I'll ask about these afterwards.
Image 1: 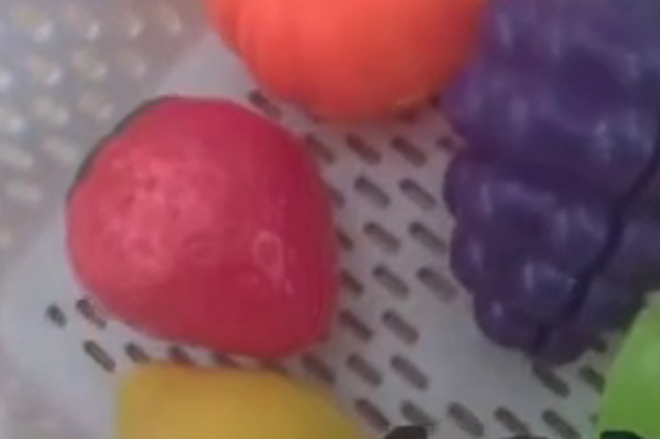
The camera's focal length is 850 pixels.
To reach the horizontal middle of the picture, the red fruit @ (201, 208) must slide right.
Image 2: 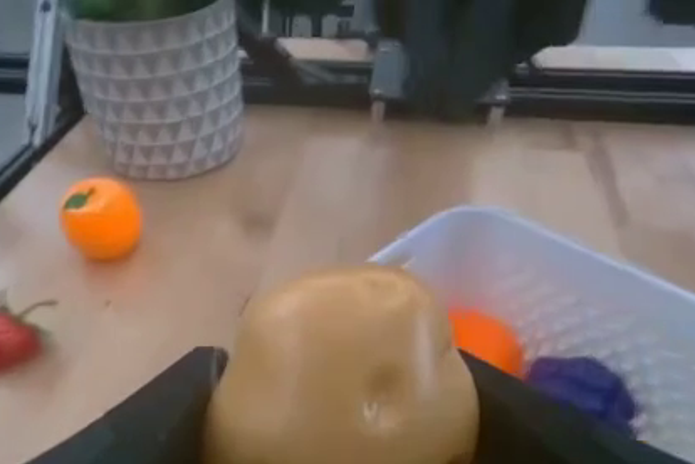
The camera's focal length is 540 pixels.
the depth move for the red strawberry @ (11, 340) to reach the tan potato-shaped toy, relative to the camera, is closer
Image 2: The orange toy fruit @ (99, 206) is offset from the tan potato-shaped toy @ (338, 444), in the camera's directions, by 12.2 cm to the left, 7.9 cm up and 28.1 cm forward.
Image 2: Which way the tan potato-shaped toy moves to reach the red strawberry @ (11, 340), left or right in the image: left.
